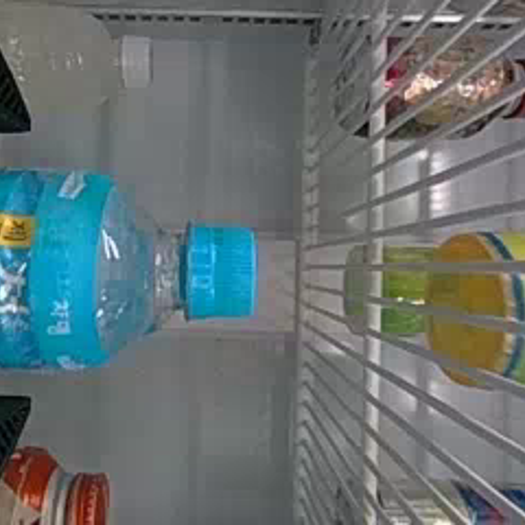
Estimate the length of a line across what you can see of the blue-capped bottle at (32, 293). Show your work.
Actual size ≈ 5.9 cm
Endpoints: (32, 171), (32, 368)
Size in pixels = 368 - 171 = 197 px
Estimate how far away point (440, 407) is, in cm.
17.3
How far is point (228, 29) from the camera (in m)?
0.423
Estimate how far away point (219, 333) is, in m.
0.433
